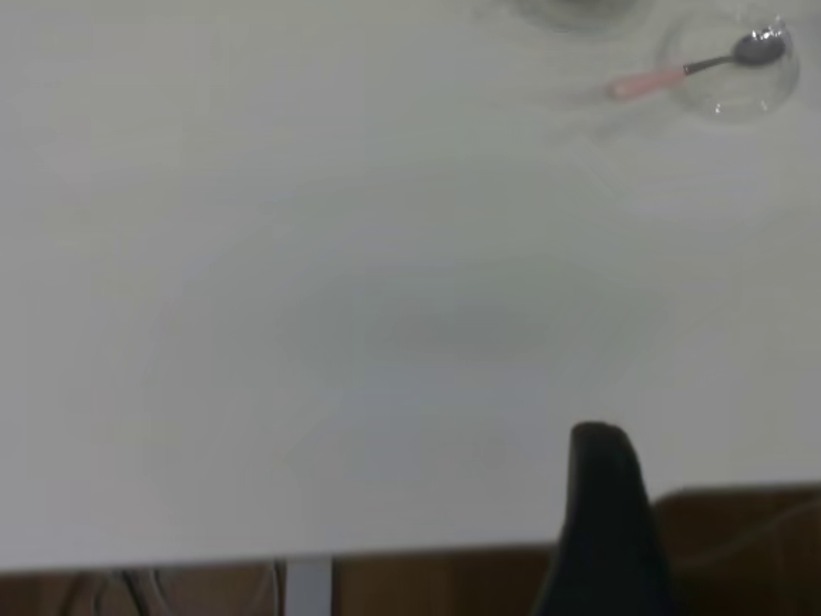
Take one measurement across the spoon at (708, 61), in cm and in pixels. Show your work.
Real size ≈ 11.8 cm
Edge pixels: (609, 86), (785, 42)
Size in pixels = √((785 - 609)² + (86 - 42)²) = 181 px
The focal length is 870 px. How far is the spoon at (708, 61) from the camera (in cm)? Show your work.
Depth = focal length × real size / size in pixels = 870 × 11.8 / 181 = 56.7 cm
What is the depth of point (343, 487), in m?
0.465
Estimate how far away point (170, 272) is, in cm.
51.8
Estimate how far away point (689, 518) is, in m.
1.389
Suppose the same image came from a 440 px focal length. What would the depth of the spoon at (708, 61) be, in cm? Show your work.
Depth = focal length × real size / size in pixels = 440 × 11.8 / 181 = 28.7 cm
